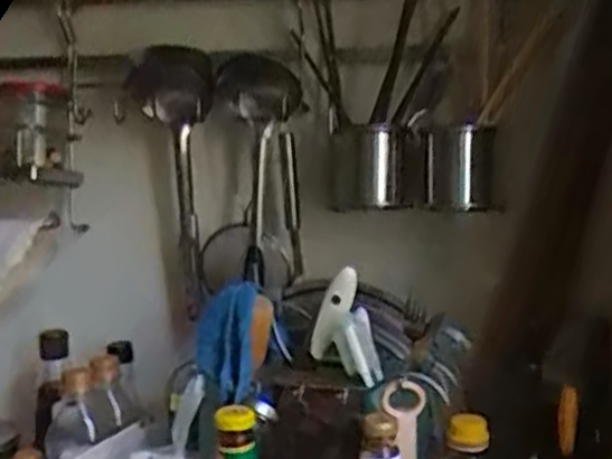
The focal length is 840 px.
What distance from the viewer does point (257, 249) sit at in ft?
3.205

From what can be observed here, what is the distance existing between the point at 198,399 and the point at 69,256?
1.182 ft

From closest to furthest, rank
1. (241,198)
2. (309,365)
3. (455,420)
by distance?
1. (455,420)
2. (309,365)
3. (241,198)

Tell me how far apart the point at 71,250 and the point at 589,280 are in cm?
64.9

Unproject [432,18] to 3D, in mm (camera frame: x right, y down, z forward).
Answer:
(146, -244, 962)

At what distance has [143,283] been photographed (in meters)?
1.073

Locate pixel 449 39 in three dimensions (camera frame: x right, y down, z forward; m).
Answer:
(0.162, -0.215, 0.941)

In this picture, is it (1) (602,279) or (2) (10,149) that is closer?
(1) (602,279)

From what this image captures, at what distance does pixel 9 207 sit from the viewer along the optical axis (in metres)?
1.024

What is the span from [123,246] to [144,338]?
121 millimetres

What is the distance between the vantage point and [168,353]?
1067 millimetres

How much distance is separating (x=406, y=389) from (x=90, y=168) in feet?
1.744

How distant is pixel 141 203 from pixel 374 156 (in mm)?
312

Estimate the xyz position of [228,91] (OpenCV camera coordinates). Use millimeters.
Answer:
(-89, -159, 964)

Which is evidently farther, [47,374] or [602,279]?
[47,374]

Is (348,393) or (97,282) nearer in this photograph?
(348,393)

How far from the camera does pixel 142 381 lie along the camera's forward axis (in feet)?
3.518

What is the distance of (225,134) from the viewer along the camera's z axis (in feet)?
3.227

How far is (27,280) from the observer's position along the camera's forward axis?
1009mm

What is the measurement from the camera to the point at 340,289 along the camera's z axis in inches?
33.65

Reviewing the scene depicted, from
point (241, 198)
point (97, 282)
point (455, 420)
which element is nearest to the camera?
point (455, 420)

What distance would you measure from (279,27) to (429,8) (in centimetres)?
17.7

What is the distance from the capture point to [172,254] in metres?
1.031
